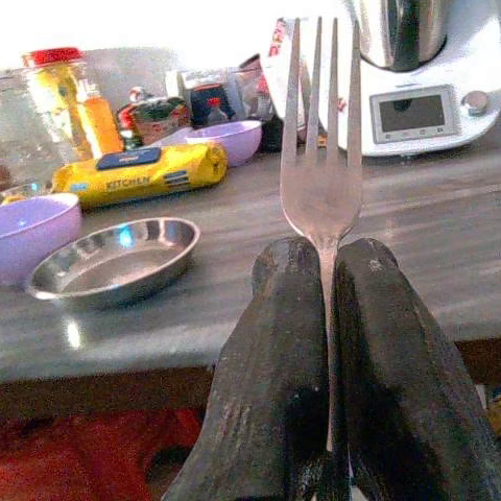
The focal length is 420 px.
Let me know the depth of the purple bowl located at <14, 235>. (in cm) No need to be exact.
39 cm

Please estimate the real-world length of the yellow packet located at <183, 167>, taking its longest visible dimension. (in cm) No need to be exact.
25 cm

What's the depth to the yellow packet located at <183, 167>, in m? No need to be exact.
0.60 m

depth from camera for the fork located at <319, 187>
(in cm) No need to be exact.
12 cm

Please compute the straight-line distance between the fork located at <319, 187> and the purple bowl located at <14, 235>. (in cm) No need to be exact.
39 cm

